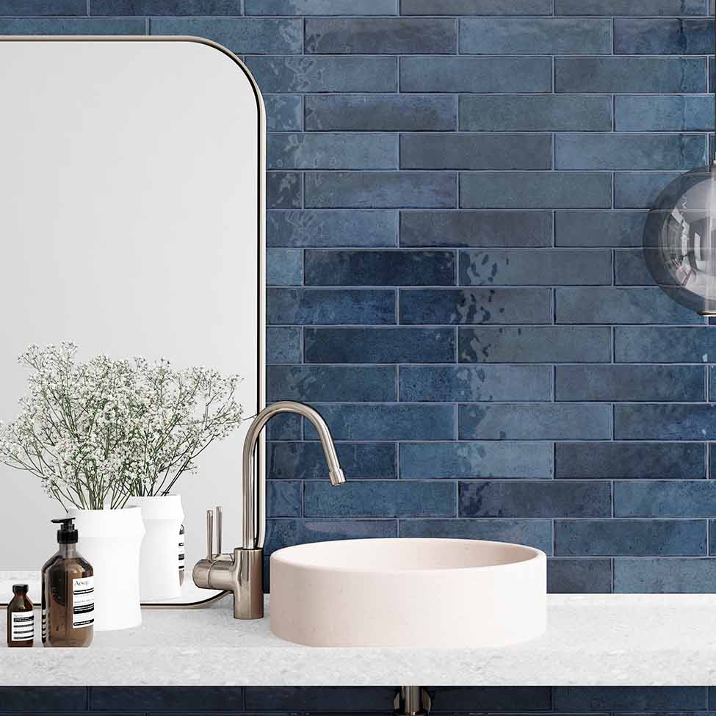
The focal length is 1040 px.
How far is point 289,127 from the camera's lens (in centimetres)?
203

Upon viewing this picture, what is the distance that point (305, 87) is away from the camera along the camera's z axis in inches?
80.0

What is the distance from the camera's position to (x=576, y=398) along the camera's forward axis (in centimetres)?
198

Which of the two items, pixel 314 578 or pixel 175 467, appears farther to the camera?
pixel 175 467

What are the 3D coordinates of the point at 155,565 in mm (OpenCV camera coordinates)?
(-367, 377, 1916)

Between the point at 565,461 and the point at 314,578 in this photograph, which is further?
the point at 565,461

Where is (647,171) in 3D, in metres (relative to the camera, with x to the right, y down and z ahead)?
(0.56, -0.36, 1.98)

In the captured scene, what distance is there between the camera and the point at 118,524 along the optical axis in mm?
1715

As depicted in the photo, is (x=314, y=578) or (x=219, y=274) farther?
(x=219, y=274)

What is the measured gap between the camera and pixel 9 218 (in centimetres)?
205

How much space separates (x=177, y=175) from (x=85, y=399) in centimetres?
49

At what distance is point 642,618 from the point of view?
182 cm

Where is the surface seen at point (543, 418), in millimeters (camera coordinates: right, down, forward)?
(357, 117, 1983)

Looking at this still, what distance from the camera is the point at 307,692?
1.98 m

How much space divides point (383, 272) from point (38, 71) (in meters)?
0.76

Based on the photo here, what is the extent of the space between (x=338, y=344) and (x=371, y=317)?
0.08 meters

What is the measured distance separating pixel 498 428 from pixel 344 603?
1.85 feet

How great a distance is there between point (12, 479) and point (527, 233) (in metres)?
1.09

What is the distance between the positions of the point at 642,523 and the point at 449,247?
65cm

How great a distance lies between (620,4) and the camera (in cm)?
199

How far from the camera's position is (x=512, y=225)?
200 cm
